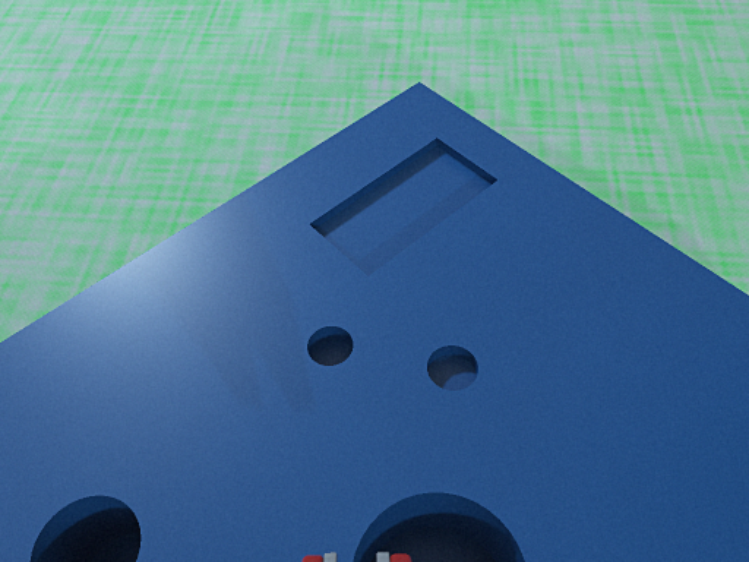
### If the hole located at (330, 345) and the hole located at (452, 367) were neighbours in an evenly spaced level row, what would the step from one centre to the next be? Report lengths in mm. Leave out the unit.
32

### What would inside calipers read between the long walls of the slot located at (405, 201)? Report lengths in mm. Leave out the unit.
27

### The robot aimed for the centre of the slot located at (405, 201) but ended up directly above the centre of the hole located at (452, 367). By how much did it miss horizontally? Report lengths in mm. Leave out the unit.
58

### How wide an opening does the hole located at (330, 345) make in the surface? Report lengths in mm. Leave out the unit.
12

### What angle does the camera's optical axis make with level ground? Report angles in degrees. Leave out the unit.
54

